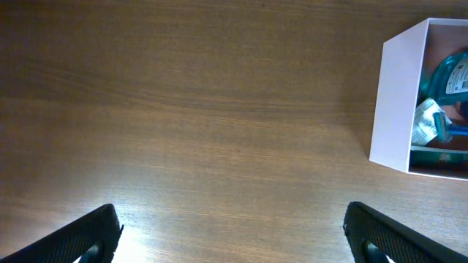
Q1. Determine the axial distance between the fingertips and the teal bottle. Give it in cm. A rough figure will do. Digits only.
A1. 26

Q2. How far do I shift left or right to line up with the teal bottle? Give it in cm. A rough figure will do. Digits only. Use signs: + is left.
A2. -30

